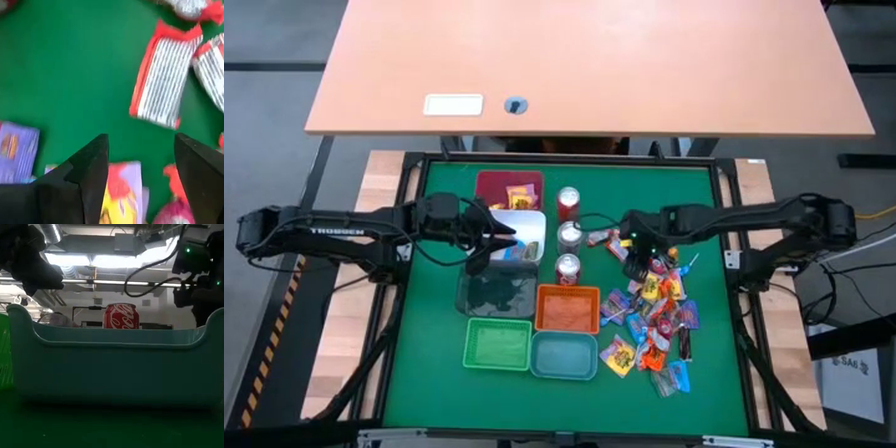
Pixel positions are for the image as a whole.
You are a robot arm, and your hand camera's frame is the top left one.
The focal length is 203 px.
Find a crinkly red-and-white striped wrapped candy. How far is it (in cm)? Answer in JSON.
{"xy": [163, 71], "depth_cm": 13.7}
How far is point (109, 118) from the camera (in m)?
0.160
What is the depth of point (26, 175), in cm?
16.3
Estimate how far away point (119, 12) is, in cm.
15.5
